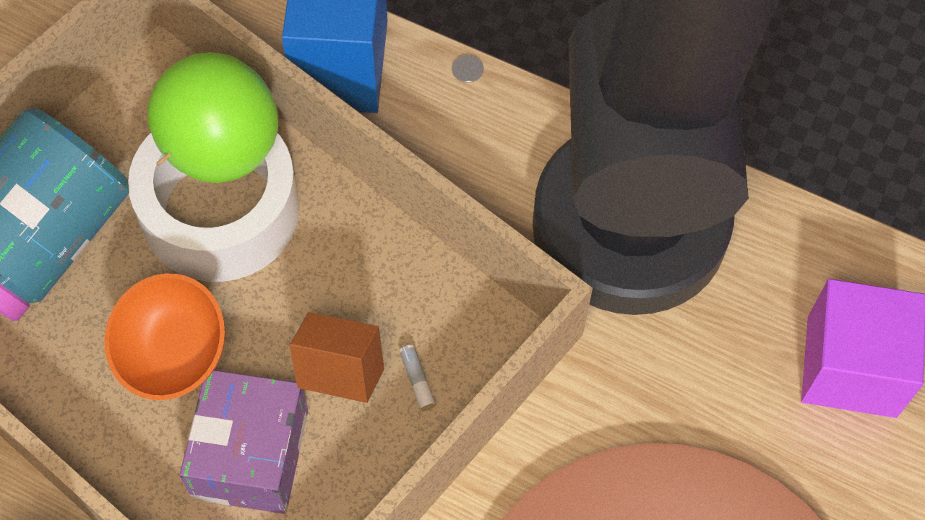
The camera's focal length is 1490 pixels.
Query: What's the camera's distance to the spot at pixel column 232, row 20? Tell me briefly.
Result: Looks like 1016 mm.
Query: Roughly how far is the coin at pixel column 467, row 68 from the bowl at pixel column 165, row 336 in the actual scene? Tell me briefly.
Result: Estimated: 305 mm.
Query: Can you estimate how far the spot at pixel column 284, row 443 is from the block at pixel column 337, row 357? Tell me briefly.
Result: Close to 66 mm.
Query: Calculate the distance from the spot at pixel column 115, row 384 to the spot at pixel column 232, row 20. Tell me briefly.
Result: That's roughly 257 mm.
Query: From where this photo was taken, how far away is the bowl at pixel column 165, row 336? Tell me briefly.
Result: About 939 mm from the camera.
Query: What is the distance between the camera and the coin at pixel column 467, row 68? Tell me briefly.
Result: It's about 1087 mm away.
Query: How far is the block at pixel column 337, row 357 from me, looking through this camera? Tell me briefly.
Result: About 888 mm from the camera.
